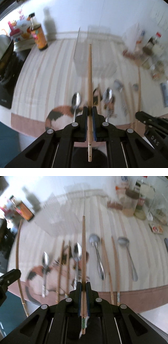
[request] Need the closer of the chopstick located at [90, 80] and the spot at [129, 63] to the camera.
[reply] The chopstick located at [90, 80].
[request] If I'm looking through this camera, how far away is the spot at [48, 80]?
[reply] 32.3 centimetres.
[request] What is the distance between the camera and the spot at [80, 72]?
[reply] 29.3 centimetres.
